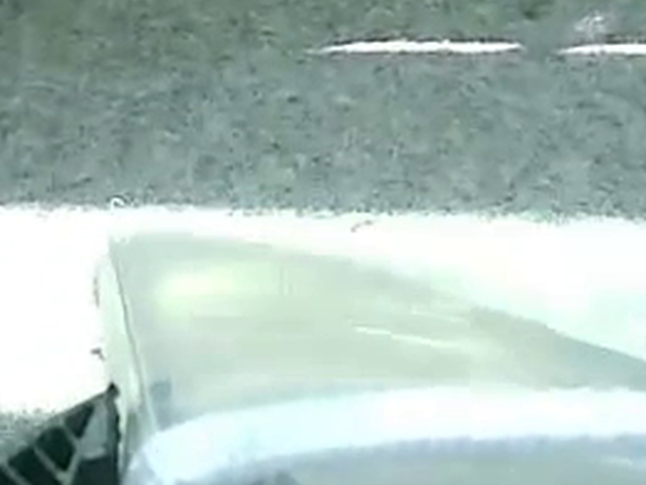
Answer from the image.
Point (x=637, y=295) lies at roughly 32.3 cm from the camera.
Relative to the camera, point (x=473, y=95) sits at a depth of 36.4 cm.
The direct distance between point (x=414, y=95) and point (x=637, y=295) works out to 9.2 cm.
Point (x=414, y=95) has a depth from the camera of 36.2 cm.
By my estimate, point (x=508, y=137) is 35.4 cm from the camera.
Point (x=473, y=95) and point (x=248, y=134) are 7.3 cm apart.
In this image, the depth of point (x=434, y=171) is roughly 34.4 cm.
The z-distance from the camera to point (x=167, y=87) is 35.6 cm.
